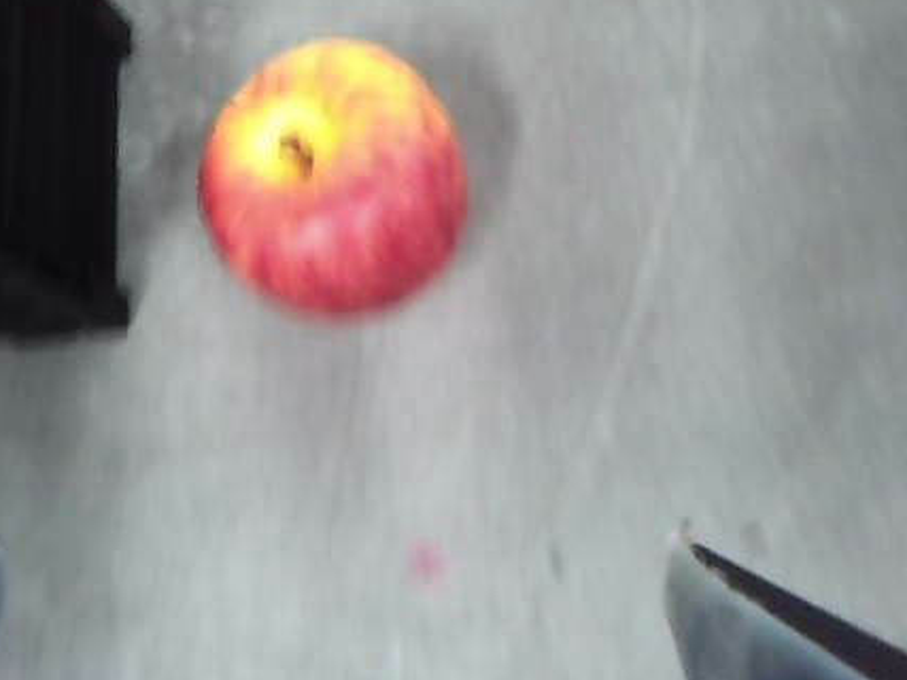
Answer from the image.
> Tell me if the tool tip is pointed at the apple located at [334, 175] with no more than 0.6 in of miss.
no
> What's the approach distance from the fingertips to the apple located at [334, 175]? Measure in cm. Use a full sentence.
Measured along the approach axis, the fingertips are short of the apple located at [334, 175] by 13.7 cm.
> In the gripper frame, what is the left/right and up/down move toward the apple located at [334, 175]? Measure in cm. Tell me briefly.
Move 0.3 cm to the left and 3.1 cm up.
